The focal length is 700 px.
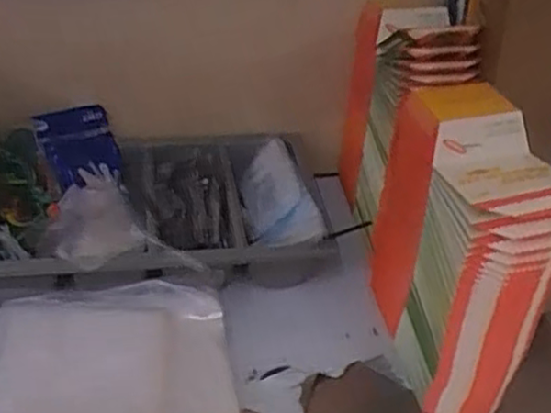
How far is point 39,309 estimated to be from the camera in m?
0.92

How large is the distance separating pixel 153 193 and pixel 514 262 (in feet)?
1.78

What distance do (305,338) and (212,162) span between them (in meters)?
0.29

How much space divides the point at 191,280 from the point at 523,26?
0.52 metres

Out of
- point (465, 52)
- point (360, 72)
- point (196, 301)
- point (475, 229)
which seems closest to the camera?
point (475, 229)

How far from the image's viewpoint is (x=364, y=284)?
98.1 centimetres

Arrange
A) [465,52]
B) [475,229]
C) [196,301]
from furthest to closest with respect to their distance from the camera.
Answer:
[196,301]
[465,52]
[475,229]

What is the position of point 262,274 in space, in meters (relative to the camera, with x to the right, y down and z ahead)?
(-0.019, 0.096, 0.983)

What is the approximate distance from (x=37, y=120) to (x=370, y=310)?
54.8 centimetres

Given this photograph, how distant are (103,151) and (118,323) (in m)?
0.31

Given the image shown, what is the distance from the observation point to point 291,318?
99.1 centimetres

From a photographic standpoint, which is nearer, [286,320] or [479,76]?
[479,76]

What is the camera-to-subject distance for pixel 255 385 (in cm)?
88.7

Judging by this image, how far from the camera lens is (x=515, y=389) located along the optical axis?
88.1 cm

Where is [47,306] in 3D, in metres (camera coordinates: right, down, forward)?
(-0.303, 0.133, 0.924)

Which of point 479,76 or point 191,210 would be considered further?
point 191,210

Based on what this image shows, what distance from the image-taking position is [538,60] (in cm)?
84.2

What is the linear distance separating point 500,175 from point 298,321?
398 millimetres

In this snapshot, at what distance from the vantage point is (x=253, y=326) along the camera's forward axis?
38.85 inches

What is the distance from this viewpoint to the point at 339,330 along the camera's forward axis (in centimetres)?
97.6

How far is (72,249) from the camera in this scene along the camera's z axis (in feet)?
3.00

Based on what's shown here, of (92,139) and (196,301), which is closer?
(196,301)

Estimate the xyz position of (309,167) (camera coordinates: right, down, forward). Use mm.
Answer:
(57, -66, 1200)
